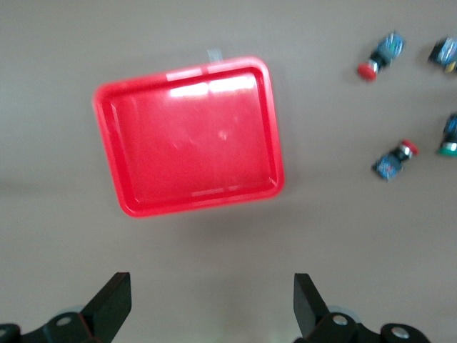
With respect to the fingers, the red tray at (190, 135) is located on the left.
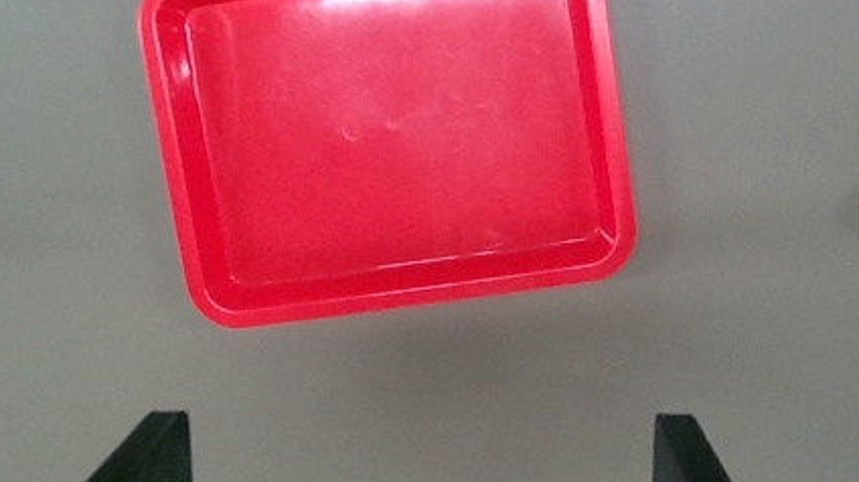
With respect to the fingers, the red tray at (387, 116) is located on the left.
